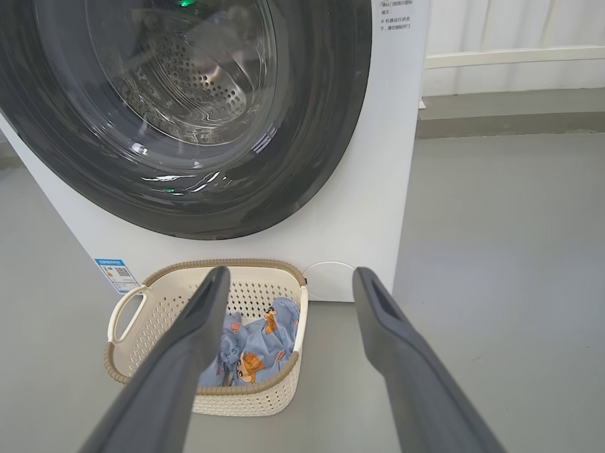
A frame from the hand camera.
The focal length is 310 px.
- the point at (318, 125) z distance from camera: 34.2 centimetres
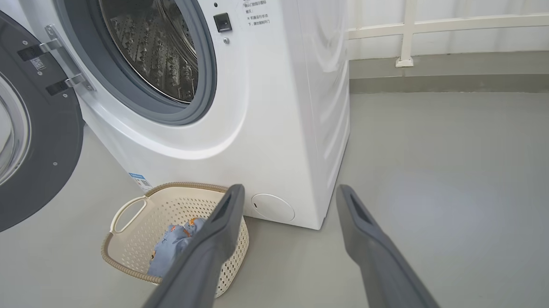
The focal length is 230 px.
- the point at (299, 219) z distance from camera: 51.7 centimetres
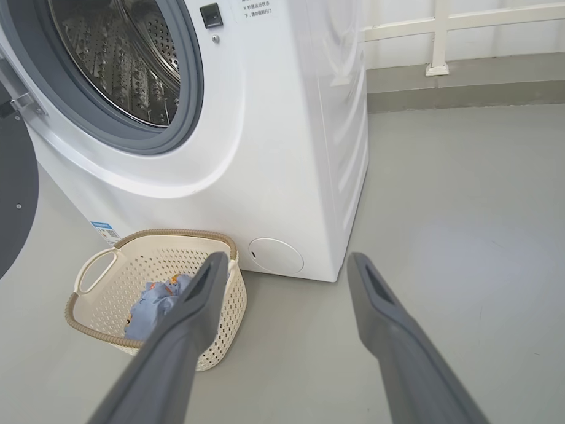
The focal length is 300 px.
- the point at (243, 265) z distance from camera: 60.6 centimetres
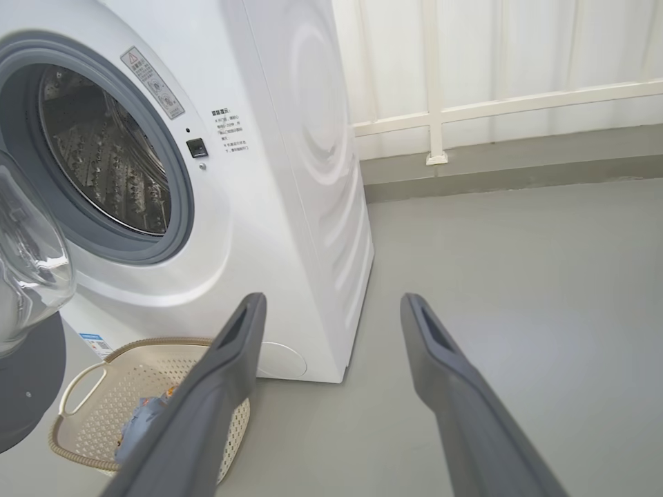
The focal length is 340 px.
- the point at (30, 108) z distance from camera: 46.8 centimetres
